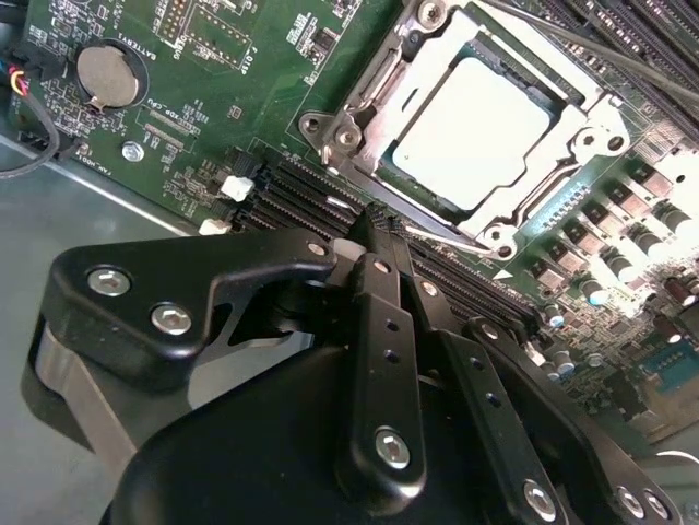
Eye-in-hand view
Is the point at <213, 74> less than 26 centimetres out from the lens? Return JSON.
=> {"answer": true}
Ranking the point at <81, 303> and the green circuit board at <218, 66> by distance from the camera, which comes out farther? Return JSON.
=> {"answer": "green circuit board at <218, 66>"}
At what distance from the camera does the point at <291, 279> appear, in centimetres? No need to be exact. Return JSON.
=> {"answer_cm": 10}
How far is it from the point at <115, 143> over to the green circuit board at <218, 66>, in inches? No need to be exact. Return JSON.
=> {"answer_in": 2}
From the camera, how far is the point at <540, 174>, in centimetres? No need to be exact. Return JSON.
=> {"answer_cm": 16}
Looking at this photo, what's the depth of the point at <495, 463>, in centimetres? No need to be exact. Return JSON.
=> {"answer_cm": 7}
